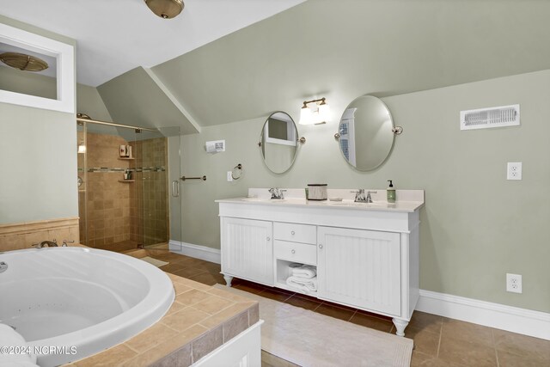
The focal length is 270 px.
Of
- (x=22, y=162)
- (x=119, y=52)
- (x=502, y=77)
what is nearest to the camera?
(x=502, y=77)

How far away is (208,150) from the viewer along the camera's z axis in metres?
3.60

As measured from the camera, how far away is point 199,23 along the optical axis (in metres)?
2.29

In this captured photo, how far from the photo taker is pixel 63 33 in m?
2.45

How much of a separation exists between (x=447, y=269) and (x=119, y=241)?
14.0 feet

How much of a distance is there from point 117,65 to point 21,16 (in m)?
0.96

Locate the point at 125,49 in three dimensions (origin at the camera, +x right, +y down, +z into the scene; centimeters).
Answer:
(-150, -134, 276)

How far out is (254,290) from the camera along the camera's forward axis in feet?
8.63

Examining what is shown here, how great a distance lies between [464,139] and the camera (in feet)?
6.64

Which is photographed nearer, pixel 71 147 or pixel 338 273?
pixel 338 273

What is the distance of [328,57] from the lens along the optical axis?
7.52 feet

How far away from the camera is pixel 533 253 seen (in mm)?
1840

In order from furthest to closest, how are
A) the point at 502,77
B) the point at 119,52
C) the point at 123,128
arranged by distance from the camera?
the point at 123,128 → the point at 119,52 → the point at 502,77

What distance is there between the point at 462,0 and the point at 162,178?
3776mm

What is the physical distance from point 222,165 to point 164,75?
125 centimetres

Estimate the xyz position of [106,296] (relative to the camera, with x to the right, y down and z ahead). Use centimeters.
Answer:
(-100, 66, 162)

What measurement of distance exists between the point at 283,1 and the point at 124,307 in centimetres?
225

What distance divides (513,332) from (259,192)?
2.38 meters

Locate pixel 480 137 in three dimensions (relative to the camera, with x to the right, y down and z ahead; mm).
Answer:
(1479, -333, 1976)

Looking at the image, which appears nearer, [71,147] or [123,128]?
[71,147]

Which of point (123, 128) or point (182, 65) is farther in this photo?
point (123, 128)

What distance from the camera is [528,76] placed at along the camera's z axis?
5.98ft

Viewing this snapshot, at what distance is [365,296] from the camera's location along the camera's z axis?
1942 millimetres
